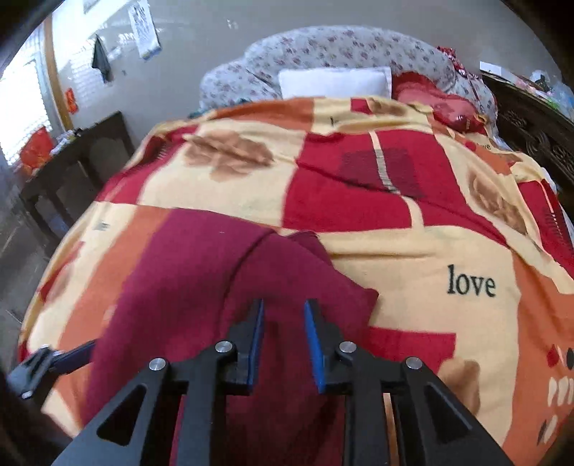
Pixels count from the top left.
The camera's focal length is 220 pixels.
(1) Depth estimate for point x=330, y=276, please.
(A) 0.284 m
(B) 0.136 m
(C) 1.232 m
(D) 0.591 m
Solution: (B)
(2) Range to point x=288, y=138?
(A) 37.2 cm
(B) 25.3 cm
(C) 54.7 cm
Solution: (A)
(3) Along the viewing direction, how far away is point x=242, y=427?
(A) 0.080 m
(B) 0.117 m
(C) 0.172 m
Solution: (A)
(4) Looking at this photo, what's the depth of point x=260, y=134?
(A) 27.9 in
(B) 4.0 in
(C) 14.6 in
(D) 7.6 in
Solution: (C)
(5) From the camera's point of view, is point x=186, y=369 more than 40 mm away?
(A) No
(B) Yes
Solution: (B)
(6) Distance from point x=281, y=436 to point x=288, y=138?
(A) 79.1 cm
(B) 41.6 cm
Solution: (B)
